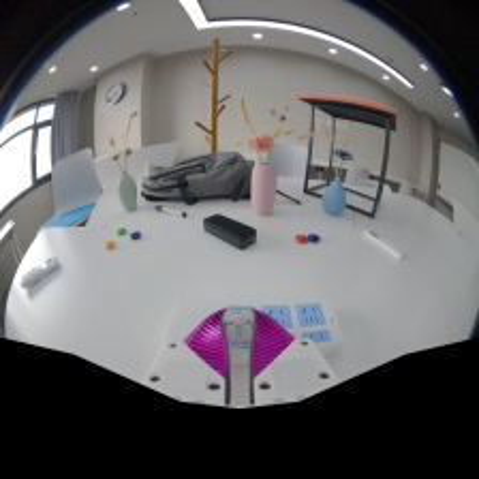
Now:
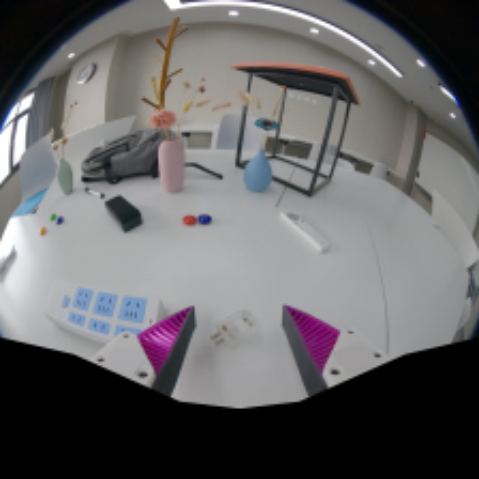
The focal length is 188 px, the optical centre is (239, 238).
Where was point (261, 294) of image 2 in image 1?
[380, 291]
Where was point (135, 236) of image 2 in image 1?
[254, 253]
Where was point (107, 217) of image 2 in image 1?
[207, 235]
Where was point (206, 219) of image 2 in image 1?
[314, 237]
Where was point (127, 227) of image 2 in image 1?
[244, 245]
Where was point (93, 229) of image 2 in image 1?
[194, 246]
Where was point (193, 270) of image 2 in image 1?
[328, 279]
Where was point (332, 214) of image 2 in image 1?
[393, 232]
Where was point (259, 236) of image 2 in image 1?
[358, 250]
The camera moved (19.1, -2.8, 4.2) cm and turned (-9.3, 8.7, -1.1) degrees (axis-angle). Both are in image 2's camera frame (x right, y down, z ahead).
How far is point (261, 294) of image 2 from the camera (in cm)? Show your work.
In image 1: (380, 291)
Lens distortion: too large to triangulate
Depth by eye ~ 28.2 cm
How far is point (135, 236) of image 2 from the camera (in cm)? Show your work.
In image 1: (254, 253)
Lens distortion: too large to triangulate
Depth by eye ~ 35.0 cm
